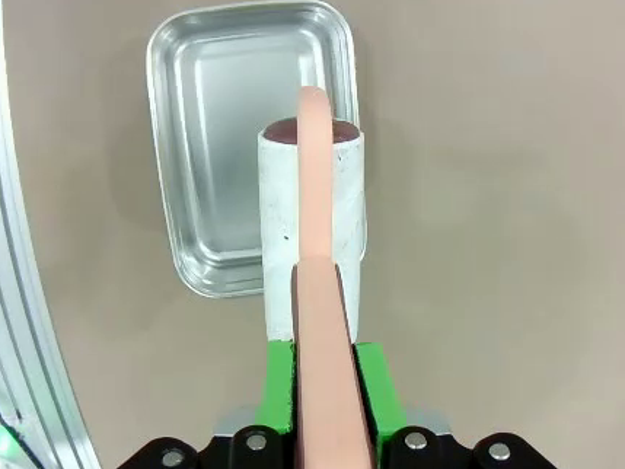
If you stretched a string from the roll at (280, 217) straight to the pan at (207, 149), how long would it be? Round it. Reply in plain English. Estimated: 19 cm.
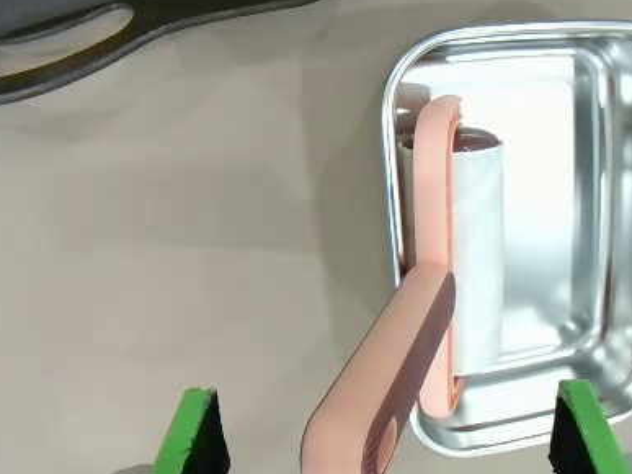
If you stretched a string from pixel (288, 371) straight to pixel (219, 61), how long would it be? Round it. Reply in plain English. Estimated: 16 cm.
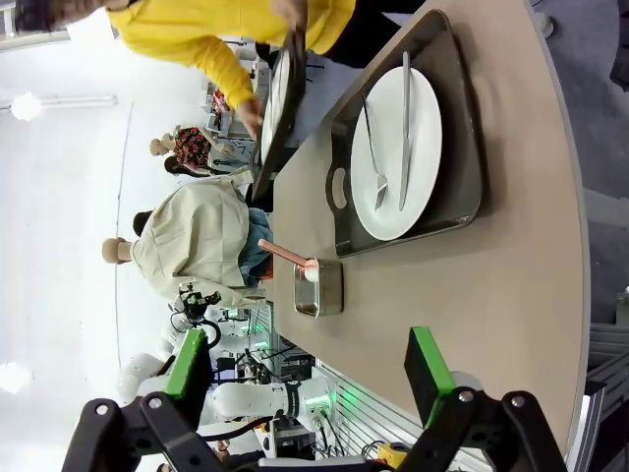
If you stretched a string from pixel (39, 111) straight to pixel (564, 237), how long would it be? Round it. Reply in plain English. Estimated: 506 cm.
